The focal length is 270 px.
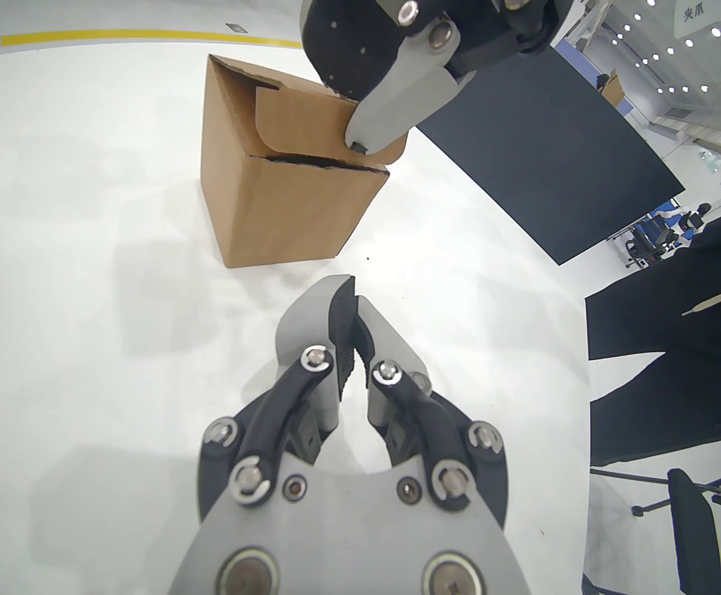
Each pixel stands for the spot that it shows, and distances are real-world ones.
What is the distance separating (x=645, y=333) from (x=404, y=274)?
0.689 metres

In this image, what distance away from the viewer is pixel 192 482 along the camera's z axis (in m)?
0.111

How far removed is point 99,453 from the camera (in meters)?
0.101

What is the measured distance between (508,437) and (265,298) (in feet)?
0.686

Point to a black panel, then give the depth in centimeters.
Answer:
(551, 152), 37.1 centimeters

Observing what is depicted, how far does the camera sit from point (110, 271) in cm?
13.6

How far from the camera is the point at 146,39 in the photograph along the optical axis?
130.8 cm

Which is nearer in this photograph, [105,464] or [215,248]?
[105,464]

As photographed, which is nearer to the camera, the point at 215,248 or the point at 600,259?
the point at 215,248

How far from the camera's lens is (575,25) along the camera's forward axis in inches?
170.97

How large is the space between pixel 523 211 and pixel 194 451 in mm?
509

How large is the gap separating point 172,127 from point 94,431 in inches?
8.67

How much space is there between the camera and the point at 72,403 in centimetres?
10.5

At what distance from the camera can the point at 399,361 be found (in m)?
0.093

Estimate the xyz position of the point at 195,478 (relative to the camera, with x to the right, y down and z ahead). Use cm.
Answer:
(-6.7, 7.6, 11.2)

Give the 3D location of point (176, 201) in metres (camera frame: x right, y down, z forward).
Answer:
(-0.116, -0.066, 0.174)

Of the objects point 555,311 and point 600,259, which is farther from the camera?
point 600,259

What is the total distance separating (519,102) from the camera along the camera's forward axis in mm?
361
